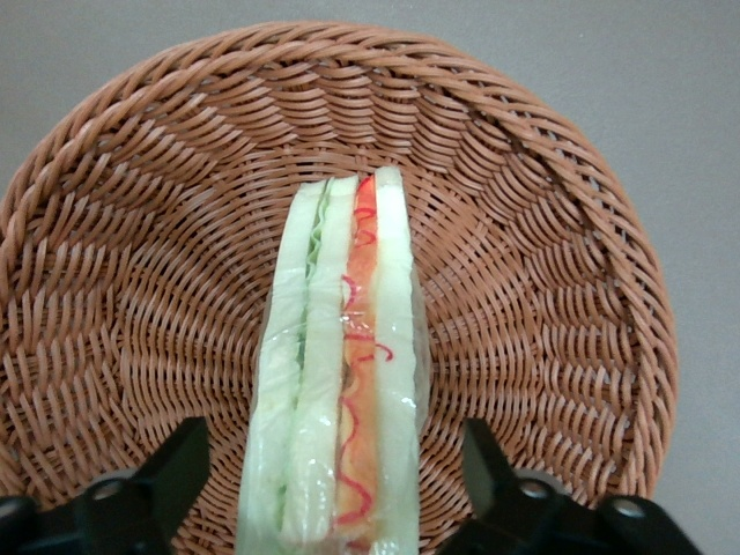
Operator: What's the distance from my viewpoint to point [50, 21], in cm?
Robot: 21.6 centimeters
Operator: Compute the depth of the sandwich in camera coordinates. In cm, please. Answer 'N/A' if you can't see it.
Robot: 13.1 centimeters
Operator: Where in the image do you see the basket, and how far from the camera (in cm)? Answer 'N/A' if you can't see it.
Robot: [555, 289], 20.8 centimeters
